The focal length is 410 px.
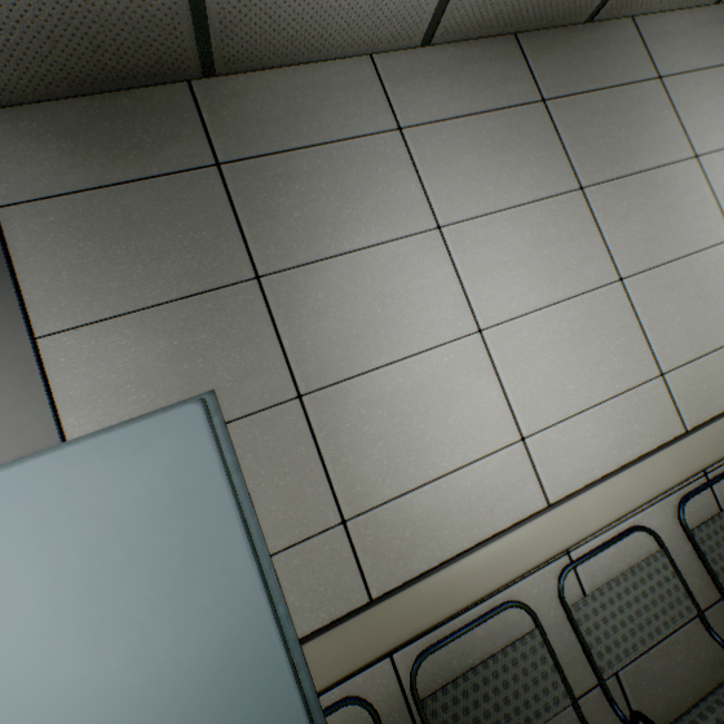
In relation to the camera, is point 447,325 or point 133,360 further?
point 447,325

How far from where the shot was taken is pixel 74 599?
3.90ft

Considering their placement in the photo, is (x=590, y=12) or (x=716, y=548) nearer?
(x=716, y=548)

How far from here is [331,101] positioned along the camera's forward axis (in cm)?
175

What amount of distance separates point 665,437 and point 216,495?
1.94 meters

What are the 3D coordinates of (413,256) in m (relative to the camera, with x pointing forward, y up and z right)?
(1.75, 0.45, 0.22)

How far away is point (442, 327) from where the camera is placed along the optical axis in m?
1.74

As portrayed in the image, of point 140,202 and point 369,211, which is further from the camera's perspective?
point 369,211

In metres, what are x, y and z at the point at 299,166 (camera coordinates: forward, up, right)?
(1.68, 0.82, -0.26)

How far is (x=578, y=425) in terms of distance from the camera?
1825mm

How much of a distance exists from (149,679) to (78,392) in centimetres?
89

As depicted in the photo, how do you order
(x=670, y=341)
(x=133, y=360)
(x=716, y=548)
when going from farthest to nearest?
(x=670, y=341) → (x=716, y=548) → (x=133, y=360)

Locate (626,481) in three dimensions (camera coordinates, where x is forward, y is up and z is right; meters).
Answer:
(1.79, -0.50, 1.13)

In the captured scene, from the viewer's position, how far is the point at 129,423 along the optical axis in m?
1.25

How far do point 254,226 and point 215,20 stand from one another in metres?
0.71

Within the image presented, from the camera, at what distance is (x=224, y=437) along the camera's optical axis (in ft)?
4.40

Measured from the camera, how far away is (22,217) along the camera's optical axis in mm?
1428

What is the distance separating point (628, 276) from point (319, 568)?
191 cm

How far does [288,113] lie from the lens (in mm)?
1699

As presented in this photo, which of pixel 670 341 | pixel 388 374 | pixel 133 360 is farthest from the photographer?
pixel 670 341

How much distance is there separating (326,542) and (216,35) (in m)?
1.89

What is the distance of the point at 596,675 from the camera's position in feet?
5.20

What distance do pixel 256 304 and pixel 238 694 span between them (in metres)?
1.22
